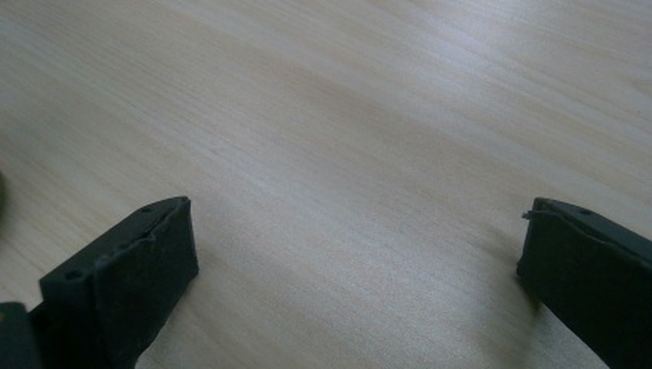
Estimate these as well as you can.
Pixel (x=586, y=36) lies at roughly 0.142 meters from the camera.
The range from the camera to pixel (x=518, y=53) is 0.137 meters.
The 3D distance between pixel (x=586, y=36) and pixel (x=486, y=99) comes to 0.061 meters.
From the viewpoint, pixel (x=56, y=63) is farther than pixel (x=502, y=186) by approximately 0.024 meters.
